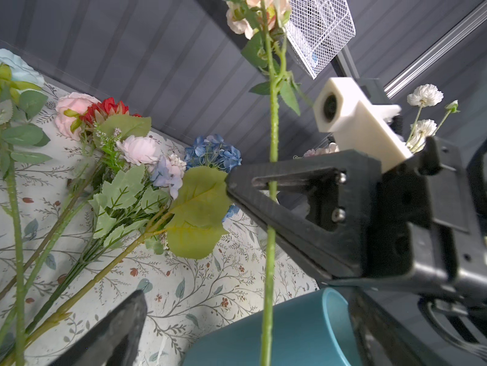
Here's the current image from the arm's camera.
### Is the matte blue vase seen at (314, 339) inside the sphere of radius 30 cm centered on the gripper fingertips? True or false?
true

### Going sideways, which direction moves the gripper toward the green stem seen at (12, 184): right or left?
left

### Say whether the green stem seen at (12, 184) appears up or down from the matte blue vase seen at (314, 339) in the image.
up

